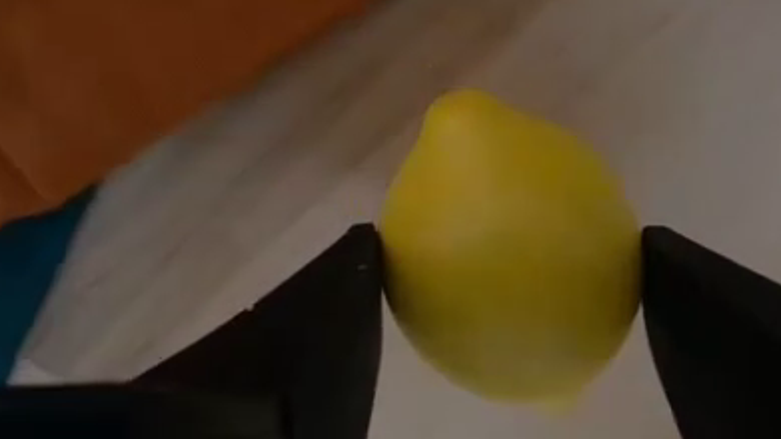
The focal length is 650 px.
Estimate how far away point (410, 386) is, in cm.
14.7
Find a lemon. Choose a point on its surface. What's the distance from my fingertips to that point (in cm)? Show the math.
Where the fingertips would meet: at (513, 263), depth: about 11.0 cm
Lemon: at (510, 232), depth: about 9.1 cm
Forward = object depth - fingertip depth = 9.1 - 11.0 = -1.9 cm
Right of the fingertips: about -0.2 cm
Down from the fingertips: about -0.7 cm
Distance = sqrt(forward^2 + right^2 + down^2) = sqrt((-1.9)^2 + (-0.2)^2 + (-0.7)^2) = 2.0 cm
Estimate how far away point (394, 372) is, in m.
0.145
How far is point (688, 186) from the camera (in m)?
0.134
